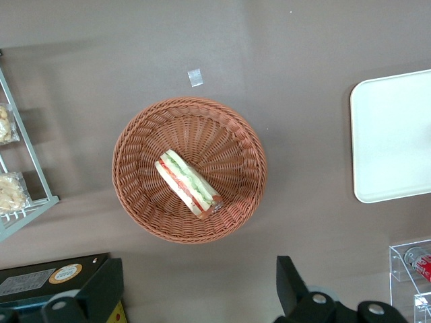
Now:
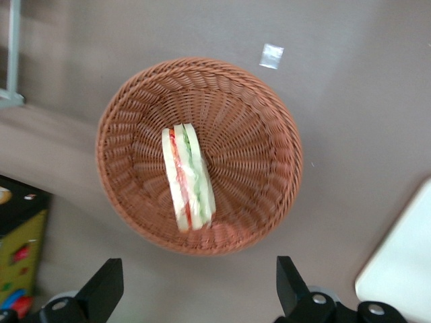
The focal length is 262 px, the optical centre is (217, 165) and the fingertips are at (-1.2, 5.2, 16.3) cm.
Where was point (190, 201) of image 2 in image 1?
[193, 195]
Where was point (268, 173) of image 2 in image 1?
[240, 151]
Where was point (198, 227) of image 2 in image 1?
[207, 208]
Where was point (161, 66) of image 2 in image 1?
[130, 124]
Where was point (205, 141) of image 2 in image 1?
[186, 155]
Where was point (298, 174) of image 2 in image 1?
[256, 140]
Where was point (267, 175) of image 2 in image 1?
[241, 153]
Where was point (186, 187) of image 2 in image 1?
[187, 188]
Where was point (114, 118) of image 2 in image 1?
[120, 173]
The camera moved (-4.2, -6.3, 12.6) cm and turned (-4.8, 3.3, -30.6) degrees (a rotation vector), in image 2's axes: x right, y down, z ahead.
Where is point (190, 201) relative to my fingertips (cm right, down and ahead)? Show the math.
Match in image 1: (193, 195)
Lens distortion: small
Corrected for the turn = (193, 195) rotated by (4.8, -3.3, 30.6) degrees = (172, 154)
Parallax in y = 154 - 201 = -47 px
Pixels from centre = 154 - 165 = -11 px
Depth = (focal length * move down - pixels from centre * move ahead) / parallax = (262 * (-6.3) - (-11) * 12.6) / (-47) = (-1650.6 - (-138.6)) / (-47) = -1512 / (-47) = 32.2 cm
Right of the camera = (x - centre x) * depth / focal length = (190 - 217) * 32.2 / 262 = -3.3 cm
Down from the camera = (y - centre y) * depth / focal length = (201 - 165) * 32.2 / 262 = 4.4 cm
Offset = (right, down, depth) - fingertips = (-3.3, 4.4, 32.2) - (-1.2, 5.2, 16.3) = (-2.1, -0.8, 15.9) cm
Is that point where the fingertips would close? no
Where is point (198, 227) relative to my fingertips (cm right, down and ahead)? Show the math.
Match in image 1: (207, 208)
Lens distortion: small
Corrected for the turn = (207, 208) rotated by (4.8, -3.3, 30.6) degrees = (178, 172)
Parallax in y = 172 - 227 = -55 px
Pixels from centre = 172 - 165 = 7 px
Depth = (focal length * move down - pixels from centre * move ahead) / parallax = (262 * (-6.3) - 7 * 12.6) / (-55) = (-1650.6 - 88.2) / (-55) = -1738.8 / (-55) = 31.6 cm
Right of the camera = (x - centre x) * depth / focal length = (198 - 217) * 31.6 / 262 = -2.3 cm
Down from the camera = (y - centre y) * depth / focal length = (227 - 165) * 31.6 / 262 = 7.5 cm
Offset = (right, down, depth) - fingertips = (-2.3, 7.5, 31.6) - (-1.2, 5.2, 16.3) = (-1.1, 2.3, 15.3) cm
Is that point where the fingertips would close? no
